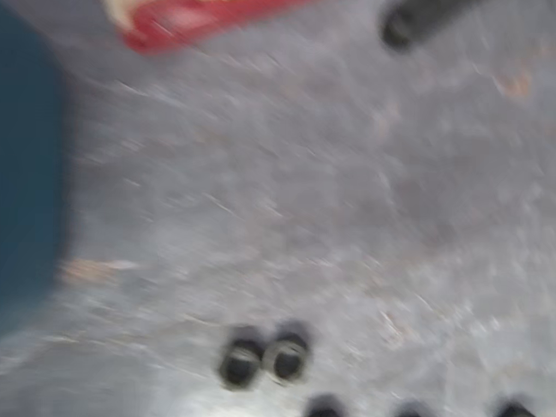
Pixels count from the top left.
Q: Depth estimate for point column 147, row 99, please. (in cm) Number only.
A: 19.6
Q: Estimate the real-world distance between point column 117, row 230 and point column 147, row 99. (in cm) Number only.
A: 6.0
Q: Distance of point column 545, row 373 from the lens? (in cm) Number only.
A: 17.6
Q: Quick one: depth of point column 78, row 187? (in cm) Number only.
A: 19.6
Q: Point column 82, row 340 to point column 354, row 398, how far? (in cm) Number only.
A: 13.7
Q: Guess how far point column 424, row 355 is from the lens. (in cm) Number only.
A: 18.1
